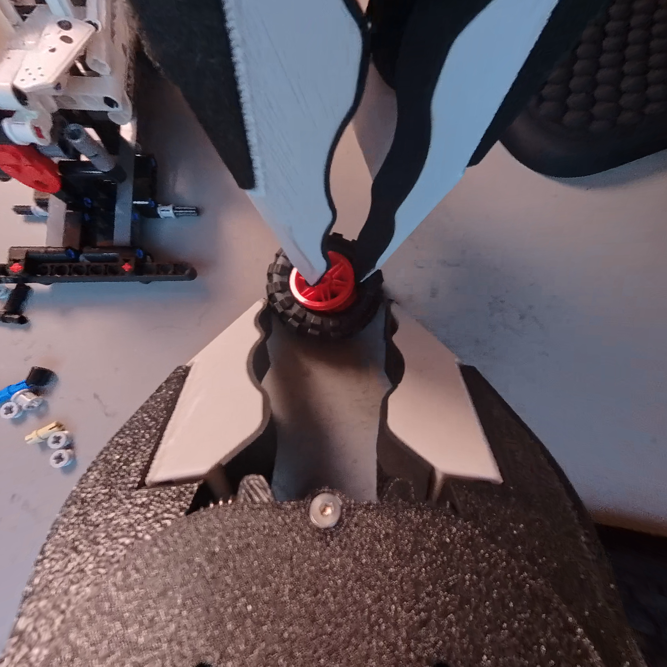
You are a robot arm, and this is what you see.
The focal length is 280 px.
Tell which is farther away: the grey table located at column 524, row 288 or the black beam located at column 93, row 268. the grey table
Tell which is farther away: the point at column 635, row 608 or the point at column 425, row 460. the point at column 635, row 608
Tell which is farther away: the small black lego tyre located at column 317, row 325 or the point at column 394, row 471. the small black lego tyre located at column 317, row 325
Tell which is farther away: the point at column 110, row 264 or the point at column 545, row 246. the point at column 545, row 246
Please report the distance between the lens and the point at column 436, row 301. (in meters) 0.160 m
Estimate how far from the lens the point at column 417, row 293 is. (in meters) 0.160 m
